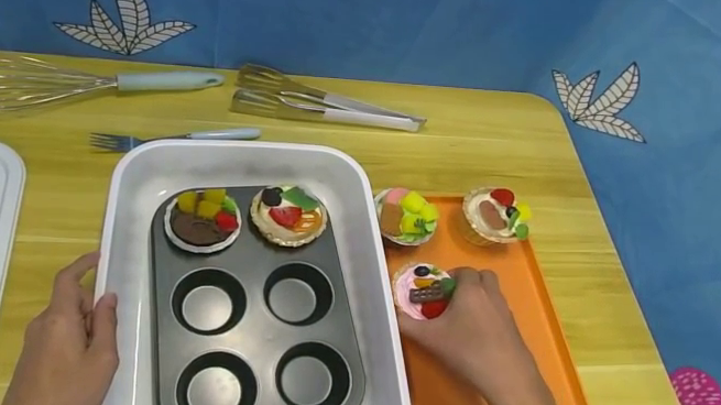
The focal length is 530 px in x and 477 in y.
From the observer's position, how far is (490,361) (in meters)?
0.439

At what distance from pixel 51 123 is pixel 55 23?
126 millimetres

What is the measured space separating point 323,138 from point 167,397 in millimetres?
358

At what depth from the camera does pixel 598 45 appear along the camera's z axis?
688 mm

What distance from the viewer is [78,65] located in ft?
1.912

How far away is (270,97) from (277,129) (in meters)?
0.045

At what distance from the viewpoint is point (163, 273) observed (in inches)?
18.95

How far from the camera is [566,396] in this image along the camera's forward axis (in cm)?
57.5

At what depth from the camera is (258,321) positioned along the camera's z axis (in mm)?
495

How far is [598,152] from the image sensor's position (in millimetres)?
774

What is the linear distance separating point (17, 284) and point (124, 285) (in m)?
0.096

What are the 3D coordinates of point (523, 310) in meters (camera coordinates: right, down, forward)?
(0.172, 0.128, 0.613)

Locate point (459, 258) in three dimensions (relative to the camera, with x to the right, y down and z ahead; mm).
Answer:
(110, 69, 634)

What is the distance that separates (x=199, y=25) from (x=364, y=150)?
256 millimetres

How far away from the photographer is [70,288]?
384mm

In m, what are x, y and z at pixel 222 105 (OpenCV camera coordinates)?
(-0.168, -0.132, 0.628)

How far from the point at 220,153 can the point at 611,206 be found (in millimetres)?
549

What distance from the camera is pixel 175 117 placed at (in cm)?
59.7

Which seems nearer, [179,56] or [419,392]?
[419,392]

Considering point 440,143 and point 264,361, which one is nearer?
point 264,361

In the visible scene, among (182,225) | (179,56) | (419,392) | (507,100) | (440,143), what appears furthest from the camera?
(507,100)

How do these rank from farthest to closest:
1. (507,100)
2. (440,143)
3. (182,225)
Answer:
(507,100), (440,143), (182,225)
